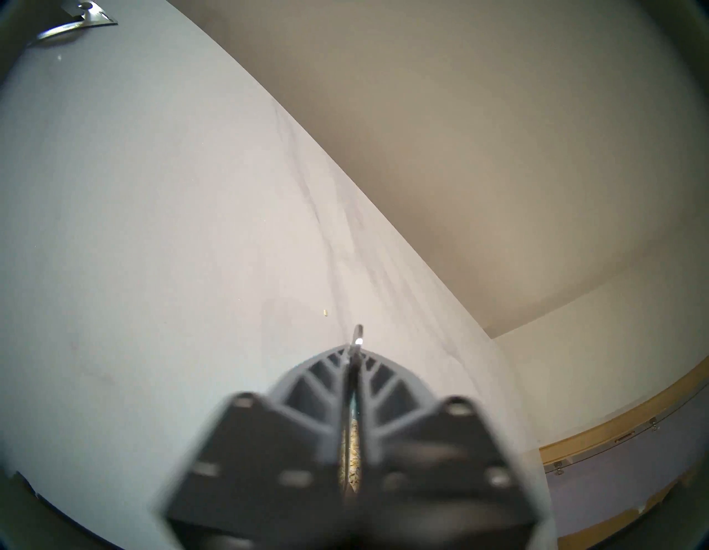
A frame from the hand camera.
Operator: Check which of the point at (550, 395) and the point at (157, 329) is farther from the camera.
Robot: My answer is the point at (550, 395).
Operator: what is distance of the point at (411, 290) to the camera
(Unit: centimetres) Round it.
Robot: About 63 cm from the camera.
Operator: Checking: how far is the point at (158, 287) from my camera right now, in centimetres? Round it.
Robot: That's 19 cm.
